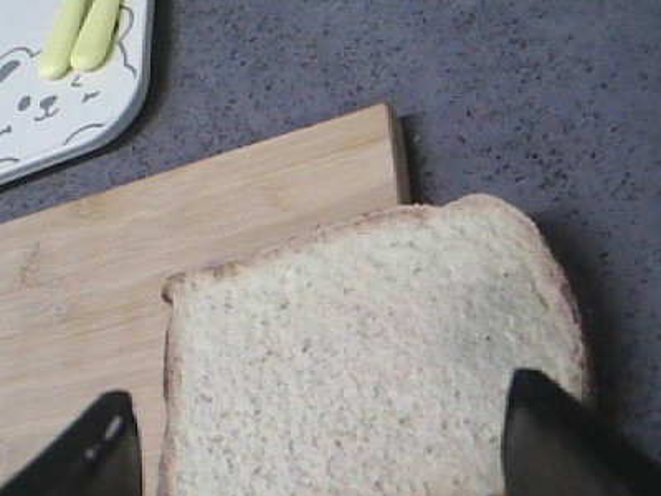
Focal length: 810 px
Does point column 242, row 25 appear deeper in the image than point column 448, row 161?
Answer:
Yes.
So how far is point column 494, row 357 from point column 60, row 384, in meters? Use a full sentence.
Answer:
Going straight from point column 494, row 357 to point column 60, row 384 covers 0.177 m.
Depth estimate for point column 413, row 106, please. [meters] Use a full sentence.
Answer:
The distance between the lens and point column 413, row 106 is 0.342 m.
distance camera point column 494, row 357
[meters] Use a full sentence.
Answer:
The range from the camera to point column 494, row 357 is 0.238 m.
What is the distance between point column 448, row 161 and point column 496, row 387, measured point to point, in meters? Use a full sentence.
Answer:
The 3D distance between point column 448, row 161 and point column 496, row 387 comes to 0.114 m.
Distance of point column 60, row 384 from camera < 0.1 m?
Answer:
No.
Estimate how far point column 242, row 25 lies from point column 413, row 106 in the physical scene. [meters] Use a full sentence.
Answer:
A string stretched from point column 413, row 106 to point column 242, row 25 would measure 0.123 m.
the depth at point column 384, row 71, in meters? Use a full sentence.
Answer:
The photo places point column 384, row 71 at a depth of 0.359 m.
